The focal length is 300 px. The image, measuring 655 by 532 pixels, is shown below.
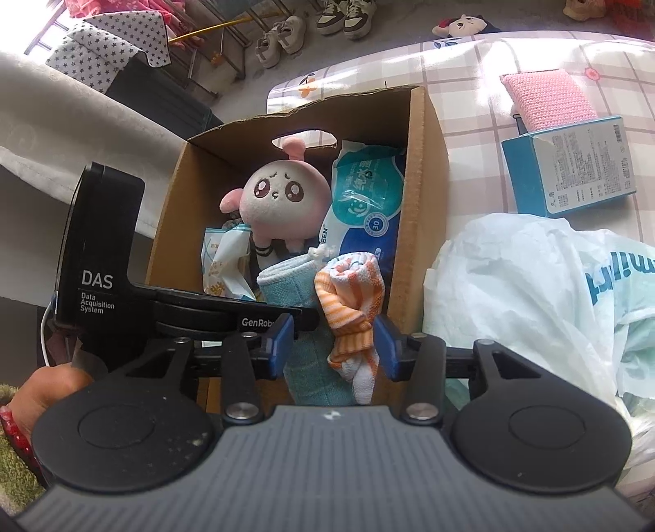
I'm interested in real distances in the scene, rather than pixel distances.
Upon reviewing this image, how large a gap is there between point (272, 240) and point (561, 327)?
280 millimetres

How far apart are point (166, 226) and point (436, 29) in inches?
40.06

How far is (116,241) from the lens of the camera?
12.4cm

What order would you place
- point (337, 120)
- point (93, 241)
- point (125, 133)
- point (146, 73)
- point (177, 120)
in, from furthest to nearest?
point (177, 120), point (146, 73), point (125, 133), point (337, 120), point (93, 241)

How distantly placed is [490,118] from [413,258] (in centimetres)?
22.2

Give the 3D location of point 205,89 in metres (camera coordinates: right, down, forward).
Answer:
(-0.617, -0.791, 1.259)

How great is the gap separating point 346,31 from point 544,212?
109.9cm

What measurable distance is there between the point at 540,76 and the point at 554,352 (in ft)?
0.923

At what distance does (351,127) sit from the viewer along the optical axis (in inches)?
10.63

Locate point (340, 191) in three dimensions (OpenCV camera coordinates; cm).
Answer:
(0.8, -5.5, 27.7)

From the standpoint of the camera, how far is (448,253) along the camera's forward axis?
0.193m

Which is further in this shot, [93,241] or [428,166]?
[428,166]

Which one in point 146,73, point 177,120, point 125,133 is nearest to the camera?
point 125,133

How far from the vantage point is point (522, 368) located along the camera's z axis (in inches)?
2.78

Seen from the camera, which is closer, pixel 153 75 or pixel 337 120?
pixel 337 120

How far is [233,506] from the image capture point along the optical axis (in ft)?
0.104

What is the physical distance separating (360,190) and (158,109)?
0.924 m

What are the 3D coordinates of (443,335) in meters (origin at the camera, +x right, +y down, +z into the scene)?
(0.066, 0.049, 0.168)

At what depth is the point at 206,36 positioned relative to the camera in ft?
4.067

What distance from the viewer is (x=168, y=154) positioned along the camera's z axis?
0.709 metres

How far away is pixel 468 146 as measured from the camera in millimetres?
290

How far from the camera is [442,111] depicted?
310 mm

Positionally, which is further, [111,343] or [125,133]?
[125,133]
